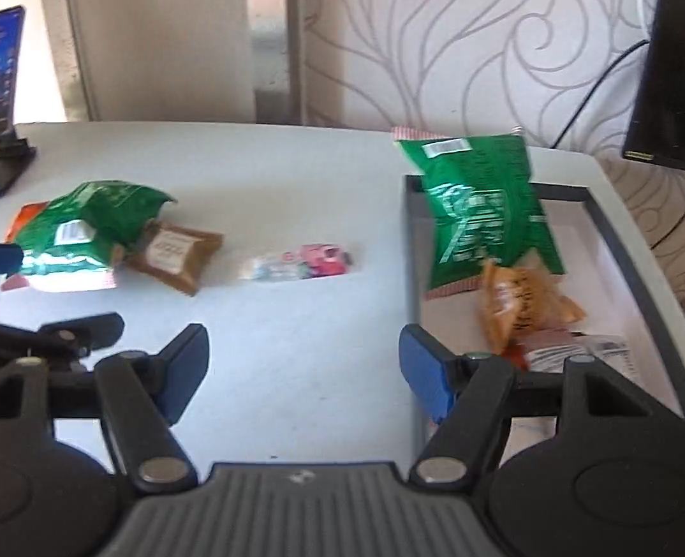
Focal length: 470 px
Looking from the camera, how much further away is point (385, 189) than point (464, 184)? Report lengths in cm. 12.6 centimetres
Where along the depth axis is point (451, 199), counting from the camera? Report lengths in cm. 31.4 centimetres
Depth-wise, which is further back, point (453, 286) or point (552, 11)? Point (552, 11)
